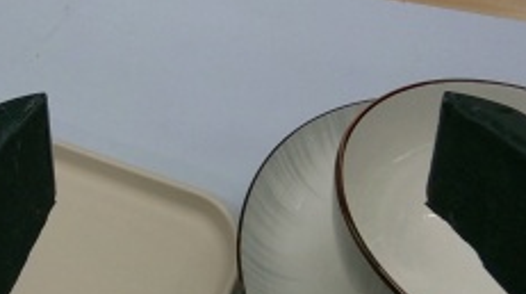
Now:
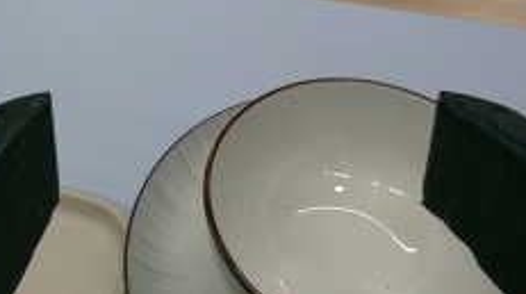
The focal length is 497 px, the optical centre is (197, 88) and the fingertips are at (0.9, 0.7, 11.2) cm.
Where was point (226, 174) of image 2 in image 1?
[352, 171]
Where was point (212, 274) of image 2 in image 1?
[331, 273]
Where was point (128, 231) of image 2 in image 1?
[239, 225]
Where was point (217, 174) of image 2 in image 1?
[347, 168]
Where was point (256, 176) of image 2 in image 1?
[378, 176]
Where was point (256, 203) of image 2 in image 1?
[378, 205]
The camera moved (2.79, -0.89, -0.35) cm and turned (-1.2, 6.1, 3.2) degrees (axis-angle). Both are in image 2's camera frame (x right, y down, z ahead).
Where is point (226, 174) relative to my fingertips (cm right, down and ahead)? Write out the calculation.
Match in image 1: (352, 171)
Lens distortion: small
Without the rotation = (352, 171) rotated by (1.2, -6.1, -3.2) degrees = (299, 151)
Shift in x = 299 - 226 = 73 px
Pixels from centre = 299 - 197 = 102 px
Depth = (focal length * move right - pixels from centre * move ahead) / shift = (497 * 2.79 - 102 * (-0.35)) / 73 = (1386.63 - (-35.7)) / 73 = 1422.33 / 73 = 19.5 cm
Right of the camera = (x - centre x) * depth / focal length = (226 - 197) * 19.5 / 497 = 1.1 cm
Down from the camera = (y - centre y) * depth / focal length = (174 - 88) * 19.5 / 497 = 3.4 cm
From the fingertips = (right, down, depth) - fingertips = (1.1, 3.4, 19.5) - (0.9, 0.7, 11.2) = (0.2, 2.7, 8.3) cm
If I closed now, would that point be between the fingertips? no
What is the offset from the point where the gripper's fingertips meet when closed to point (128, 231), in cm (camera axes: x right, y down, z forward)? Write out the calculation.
Match in image 1: (239, 225)
Lens distortion: small
Without the rotation = (239, 225) rotated by (1.2, -6.1, -3.2) degrees = (193, 212)
Shift in x = 193 - 128 = 65 px
Pixels from centre = 193 - 197 = -4 px
Depth = (focal length * move right - pixels from centre * move ahead) / shift = (497 * 2.79 - (-4) * (-0.35)) / 65 = (1386.63 - 1.4) / 65 = 1385.23 / 65 = 21.3 cm
Right of the camera = (x - centre x) * depth / focal length = (128 - 197) * 21.3 / 497 = -3.0 cm
Down from the camera = (y - centre y) * depth / focal length = (231 - 88) * 21.3 / 497 = 6.1 cm
From the fingertips = (right, down, depth) - fingertips = (-3.0, 6.1, 21.3) - (0.9, 0.7, 11.2) = (-3.9, 5.4, 10.1) cm
If I closed now, would that point be between the fingertips? no
